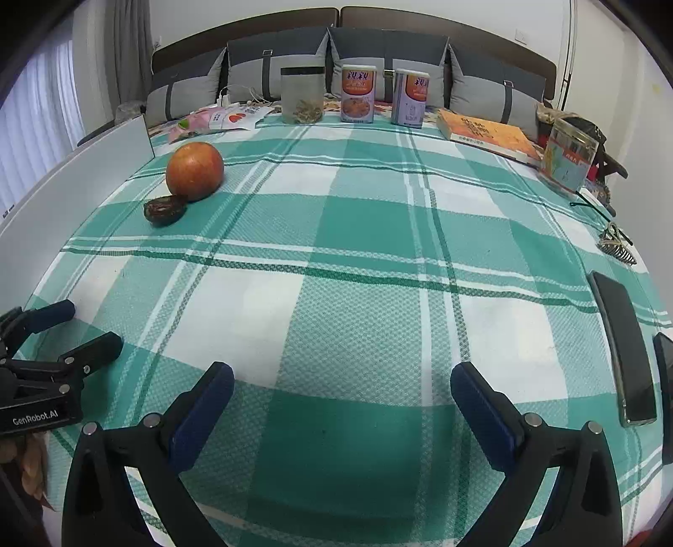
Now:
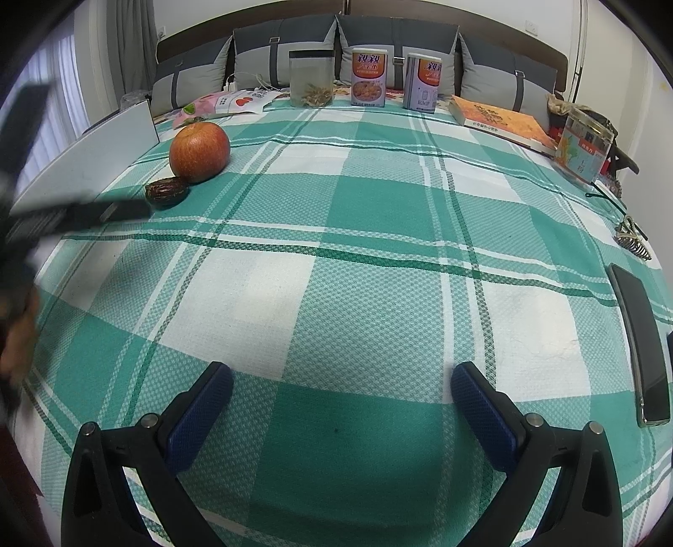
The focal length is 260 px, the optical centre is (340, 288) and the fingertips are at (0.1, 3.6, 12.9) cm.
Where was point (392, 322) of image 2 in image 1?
[373, 335]
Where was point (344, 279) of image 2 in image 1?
[330, 296]
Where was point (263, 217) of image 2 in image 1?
[255, 237]
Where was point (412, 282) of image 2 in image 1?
[393, 297]
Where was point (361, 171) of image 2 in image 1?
[348, 190]
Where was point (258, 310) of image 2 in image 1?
[253, 325]
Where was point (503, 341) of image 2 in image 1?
[478, 349]
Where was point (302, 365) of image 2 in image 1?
[293, 374]
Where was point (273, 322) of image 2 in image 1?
[266, 335]
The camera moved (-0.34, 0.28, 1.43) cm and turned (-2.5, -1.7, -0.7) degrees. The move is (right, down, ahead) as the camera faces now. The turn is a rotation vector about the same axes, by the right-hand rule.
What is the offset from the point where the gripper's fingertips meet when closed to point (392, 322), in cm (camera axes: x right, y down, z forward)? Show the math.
Same point in image 1: (373, 335)
Lens distortion: small
Corrected for the turn = (373, 335) rotated by (2.5, 1.7, 0.7) degrees = (380, 324)
Shift in x = 380 - 392 = -12 px
Pixels from centre = 380 - 340 = 40 px
Depth = (focal length * move right - pixels from centre * move ahead) / shift = (260 * (-0.34) - 40 * 1.43) / (-12) = (-88.4 - 57.2) / (-12) = -145.6 / (-12) = 12.1 cm
Right of the camera = (x - centre x) * depth / focal length = (392 - 340) * 12.1 / 260 = 2.4 cm
Down from the camera = (y - centre y) * depth / focal length = (322 - 288) * 12.1 / 260 = 1.6 cm
From the fingertips = (right, down, depth) - fingertips = (2.4, 1.6, 12.1) - (0.1, 3.6, 12.9) = (2.3, -2.0, -0.8) cm
If I closed now, would that point be between the fingertips? no
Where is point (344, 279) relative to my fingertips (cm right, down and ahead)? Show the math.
Same point in image 1: (330, 296)
Lens distortion: small
Corrected for the turn = (330, 296) rotated by (2.5, 1.7, 0.7) degrees = (338, 285)
Shift in x = 338 - 344 = -6 px, too small to triangulate
Estimated depth ~ 14.3 cm
Right of the camera = (x - centre x) * depth / focal length = (344 - 340) * 14.3 / 260 = 0.2 cm
Down from the camera = (y - centre y) * depth / focal length = (279 - 288) * 14.3 / 260 = -0.5 cm
From the fingertips = (right, down, depth) - fingertips = (0.2, -0.5, 14.3) - (0.1, 3.6, 12.9) = (0.1, -4.1, 1.4) cm
If I closed now, would that point be between the fingertips? no
